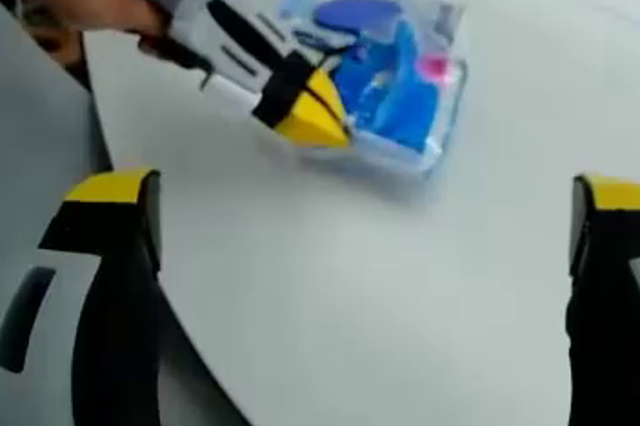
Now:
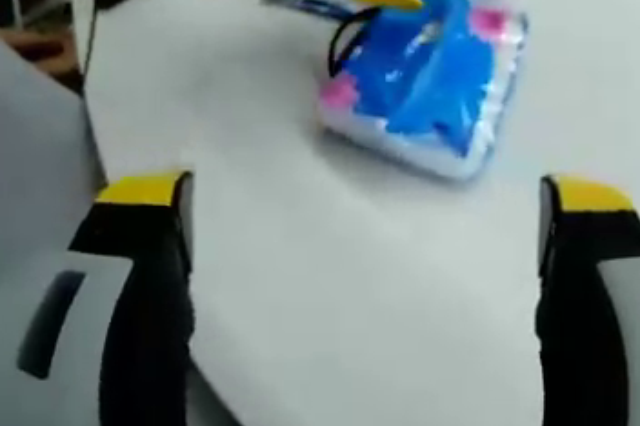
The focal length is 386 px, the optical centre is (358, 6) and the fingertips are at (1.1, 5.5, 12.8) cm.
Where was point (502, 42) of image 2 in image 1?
[445, 84]
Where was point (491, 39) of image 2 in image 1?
[435, 81]
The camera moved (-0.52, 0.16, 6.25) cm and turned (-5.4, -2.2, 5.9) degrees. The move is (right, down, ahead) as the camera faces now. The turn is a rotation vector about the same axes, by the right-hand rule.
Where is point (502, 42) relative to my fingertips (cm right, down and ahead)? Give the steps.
Same point in image 1: (445, 84)
Lens distortion: too large to triangulate
Depth by eye ≈ 24.2 cm
Right of the camera ≈ 9.5 cm
Down from the camera ≈ 2.4 cm
From the fingertips = (right, down, depth) - fingertips = (9.5, 2.4, 24.2) - (1.1, 5.5, 12.8) = (8.4, -3.1, 11.4) cm
If I closed now, would that point be between the fingertips? no
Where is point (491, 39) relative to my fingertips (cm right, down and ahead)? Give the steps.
Same point in image 1: (435, 81)
Lens distortion: too large to triangulate
Depth by eye ≈ 24.3 cm
Right of the camera ≈ 8.7 cm
Down from the camera ≈ 2.1 cm
From the fingertips = (right, down, depth) - fingertips = (8.7, 2.1, 24.3) - (1.1, 5.5, 12.8) = (7.6, -3.4, 11.5) cm
If I closed now, would that point be between the fingertips? no
